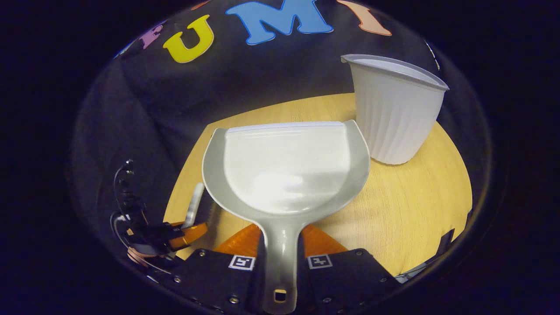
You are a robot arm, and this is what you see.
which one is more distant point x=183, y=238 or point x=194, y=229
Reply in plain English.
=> The more distant is point x=194, y=229.
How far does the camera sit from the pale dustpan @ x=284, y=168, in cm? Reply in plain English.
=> Approximately 16.8 centimetres.
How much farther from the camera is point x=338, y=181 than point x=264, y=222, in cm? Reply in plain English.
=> Looks like 3.2 centimetres.
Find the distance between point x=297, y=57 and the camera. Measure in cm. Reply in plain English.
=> Looks like 35.5 centimetres.
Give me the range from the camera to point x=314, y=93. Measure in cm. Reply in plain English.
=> Its depth is about 46.7 centimetres.
